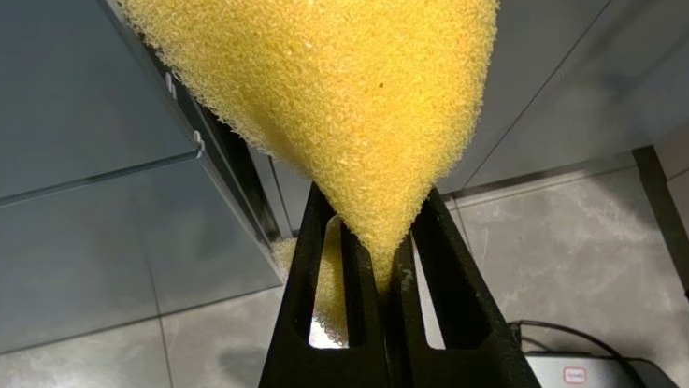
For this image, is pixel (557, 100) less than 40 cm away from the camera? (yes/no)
no
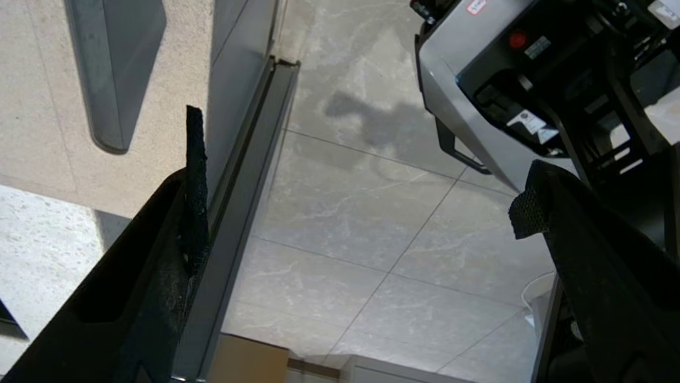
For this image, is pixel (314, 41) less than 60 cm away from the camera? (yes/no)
no
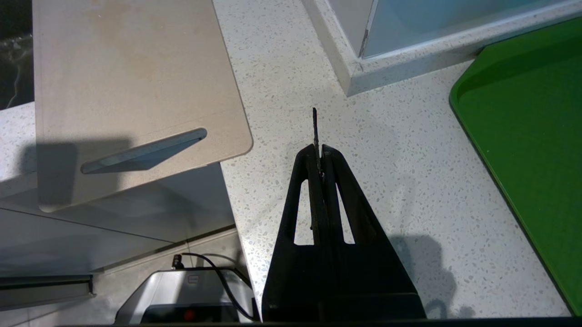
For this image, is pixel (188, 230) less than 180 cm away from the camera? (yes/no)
yes
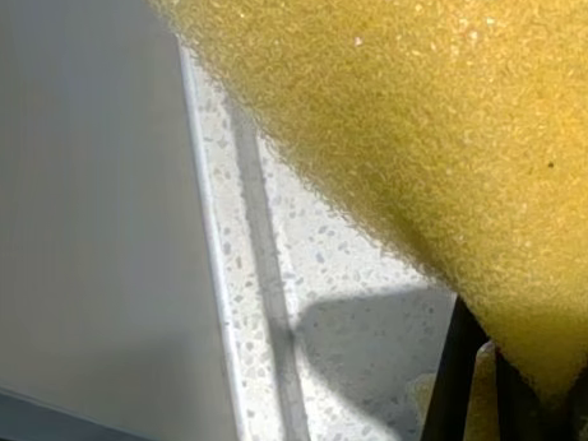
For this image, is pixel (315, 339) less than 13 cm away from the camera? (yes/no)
no
